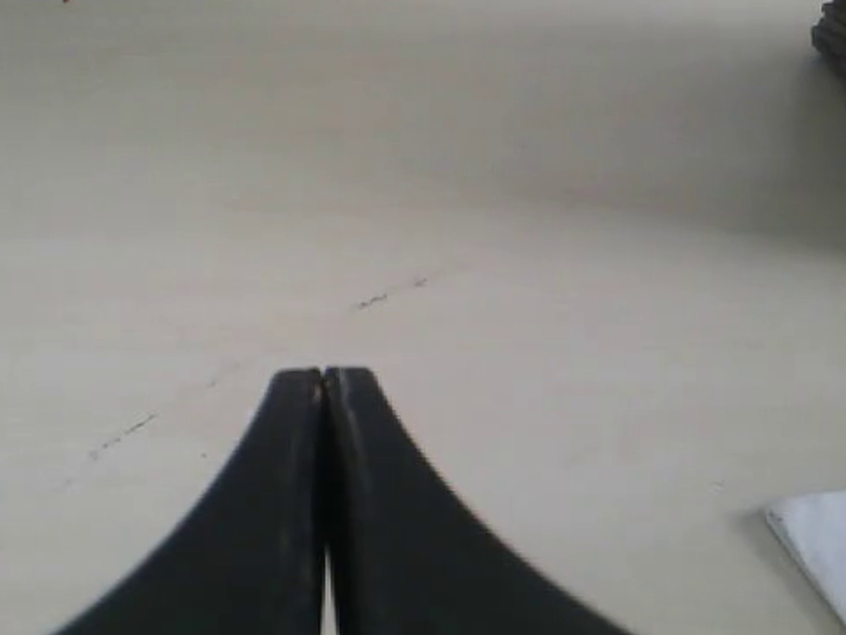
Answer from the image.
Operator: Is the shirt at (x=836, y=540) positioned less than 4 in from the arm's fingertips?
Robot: no
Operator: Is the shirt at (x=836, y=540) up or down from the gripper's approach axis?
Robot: down
